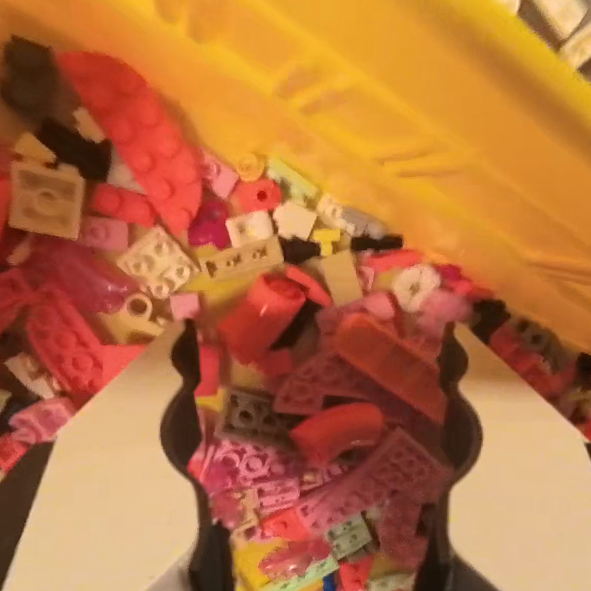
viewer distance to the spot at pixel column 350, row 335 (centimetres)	15.9
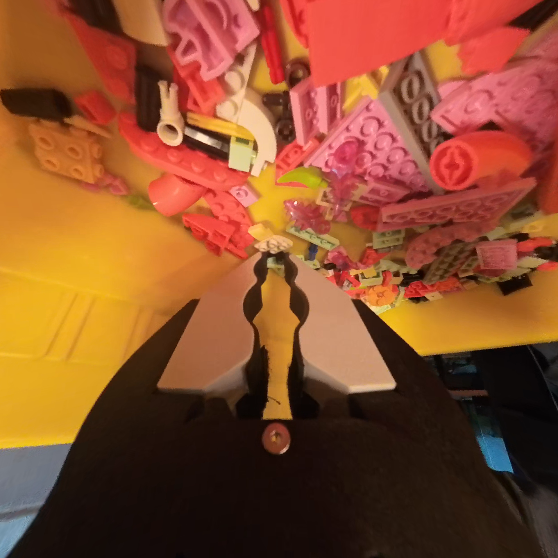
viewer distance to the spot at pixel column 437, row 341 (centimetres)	19.0
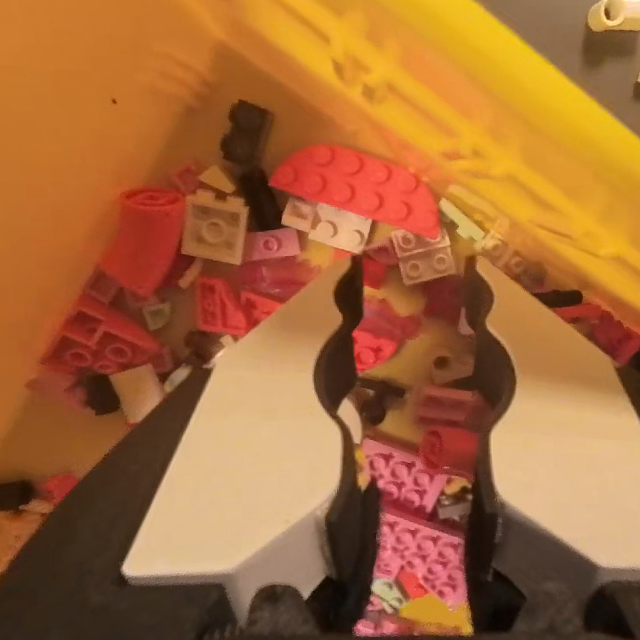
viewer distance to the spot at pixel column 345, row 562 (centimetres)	7.6
